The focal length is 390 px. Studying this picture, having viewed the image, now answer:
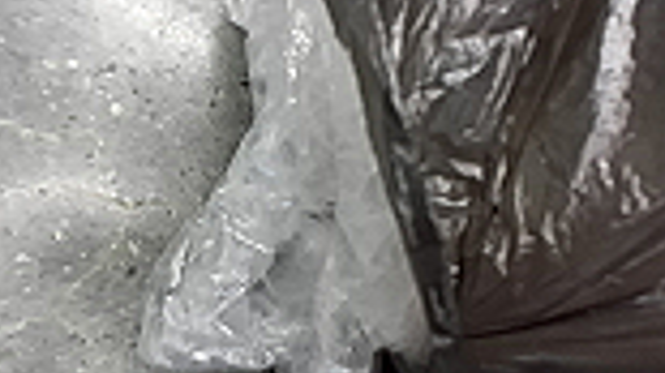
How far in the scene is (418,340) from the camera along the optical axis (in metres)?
0.104

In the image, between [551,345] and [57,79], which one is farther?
[57,79]

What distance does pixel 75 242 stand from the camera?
0.617 ft

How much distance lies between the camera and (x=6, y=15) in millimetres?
181

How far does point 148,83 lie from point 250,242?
0.364ft

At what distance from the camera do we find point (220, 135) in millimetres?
230

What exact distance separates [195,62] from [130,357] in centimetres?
16.3

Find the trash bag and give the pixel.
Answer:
(508, 147)

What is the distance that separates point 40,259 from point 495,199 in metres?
0.198

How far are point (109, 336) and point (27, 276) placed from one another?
4.7 cm

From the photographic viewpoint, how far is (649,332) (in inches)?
4.02

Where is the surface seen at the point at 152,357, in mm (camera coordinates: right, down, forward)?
(-79, 75, 169)

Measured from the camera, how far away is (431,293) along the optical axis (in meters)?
0.102

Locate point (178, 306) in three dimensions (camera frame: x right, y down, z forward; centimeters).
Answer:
(-6.5, 5.1, 16.4)

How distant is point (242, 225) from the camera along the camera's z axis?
168mm

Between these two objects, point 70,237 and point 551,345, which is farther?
point 70,237

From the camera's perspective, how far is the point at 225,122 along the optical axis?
232 mm

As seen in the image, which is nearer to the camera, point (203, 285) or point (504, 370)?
point (504, 370)
